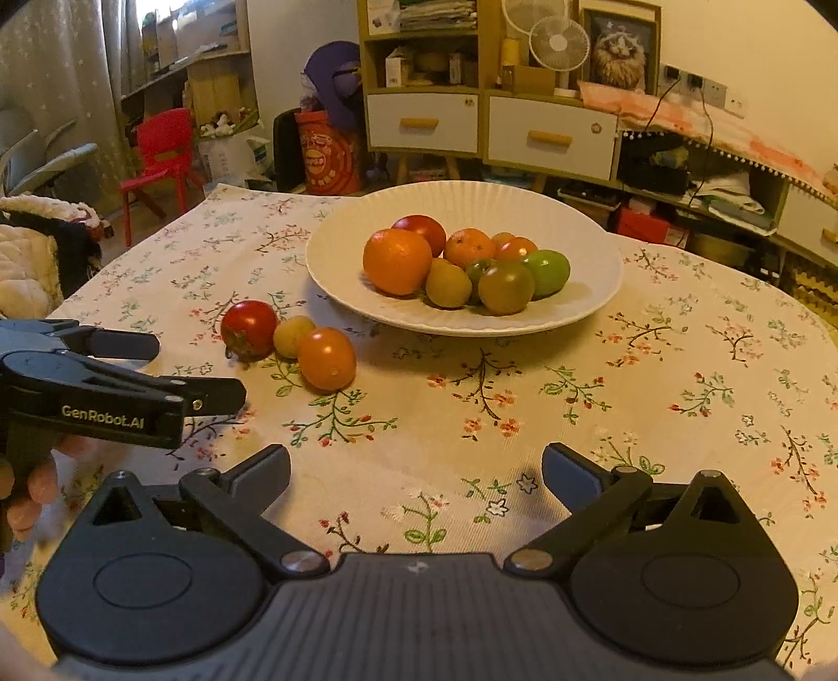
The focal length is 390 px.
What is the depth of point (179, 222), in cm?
41.9
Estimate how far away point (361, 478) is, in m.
0.160
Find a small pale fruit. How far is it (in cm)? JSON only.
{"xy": [294, 337], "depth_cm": 21.0}
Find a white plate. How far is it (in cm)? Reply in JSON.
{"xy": [587, 309], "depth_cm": 17.8}
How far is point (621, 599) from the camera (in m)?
0.040
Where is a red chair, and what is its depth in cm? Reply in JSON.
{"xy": [163, 152], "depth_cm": 123.0}
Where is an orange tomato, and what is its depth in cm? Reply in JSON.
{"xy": [328, 358], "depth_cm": 18.7}
